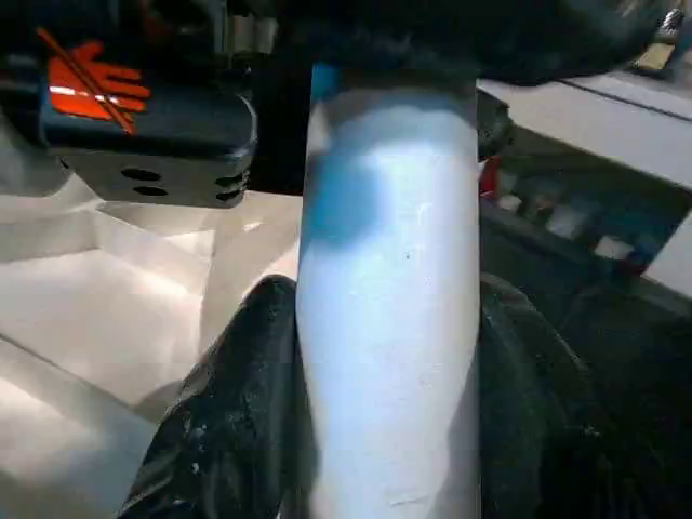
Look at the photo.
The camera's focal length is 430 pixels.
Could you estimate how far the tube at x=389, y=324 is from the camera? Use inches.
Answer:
3.2 in.
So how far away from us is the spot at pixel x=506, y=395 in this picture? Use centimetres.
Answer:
7.5 cm.
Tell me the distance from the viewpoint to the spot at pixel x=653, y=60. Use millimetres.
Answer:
653 mm.
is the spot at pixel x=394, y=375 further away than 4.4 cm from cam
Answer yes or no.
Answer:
Yes.
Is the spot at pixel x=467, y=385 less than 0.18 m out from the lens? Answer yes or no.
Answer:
Yes.
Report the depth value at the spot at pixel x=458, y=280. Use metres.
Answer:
0.087 m.
